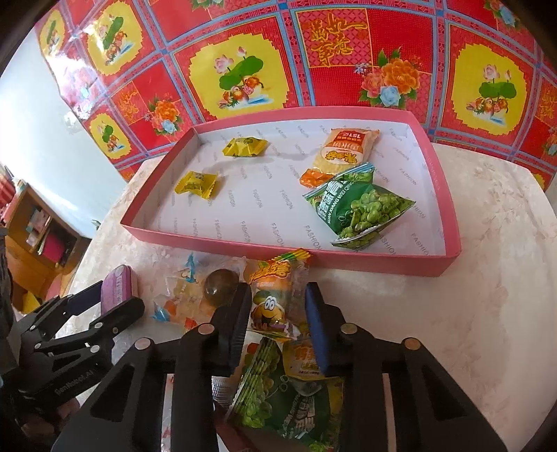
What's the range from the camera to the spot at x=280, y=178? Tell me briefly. Looks like 19.3 cm.
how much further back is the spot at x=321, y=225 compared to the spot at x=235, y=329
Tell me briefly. 7.5 cm more distance.
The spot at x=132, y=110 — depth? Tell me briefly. 22.9 cm, roughly.
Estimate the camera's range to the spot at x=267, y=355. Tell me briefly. 9.5 cm from the camera.
